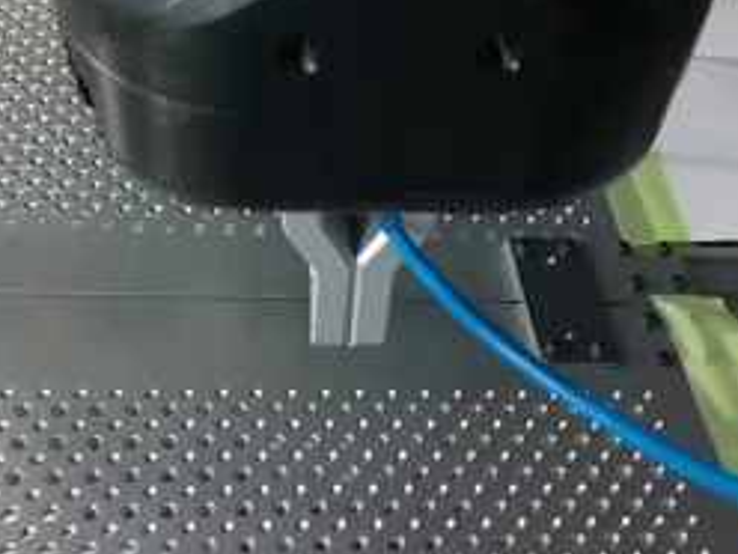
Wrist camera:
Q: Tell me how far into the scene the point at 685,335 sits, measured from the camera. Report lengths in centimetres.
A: about 61.0 cm
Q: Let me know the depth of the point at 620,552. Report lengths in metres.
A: about 0.508 m
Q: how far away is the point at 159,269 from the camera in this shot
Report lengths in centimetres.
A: about 55.9 cm
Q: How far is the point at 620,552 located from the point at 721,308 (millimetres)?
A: about 203 mm
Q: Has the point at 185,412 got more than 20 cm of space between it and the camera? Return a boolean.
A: true
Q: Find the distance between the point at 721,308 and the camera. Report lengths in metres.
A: about 0.630 m
